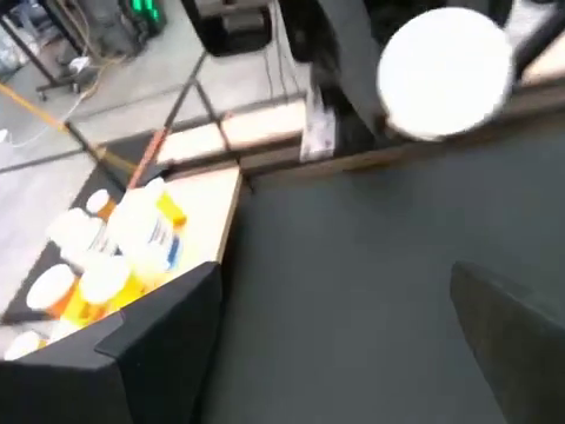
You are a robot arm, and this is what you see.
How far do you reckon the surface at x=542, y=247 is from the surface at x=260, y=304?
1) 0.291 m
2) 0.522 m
1
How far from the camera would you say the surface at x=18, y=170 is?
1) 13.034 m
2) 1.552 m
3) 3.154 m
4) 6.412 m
3
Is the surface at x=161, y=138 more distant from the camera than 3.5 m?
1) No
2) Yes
1
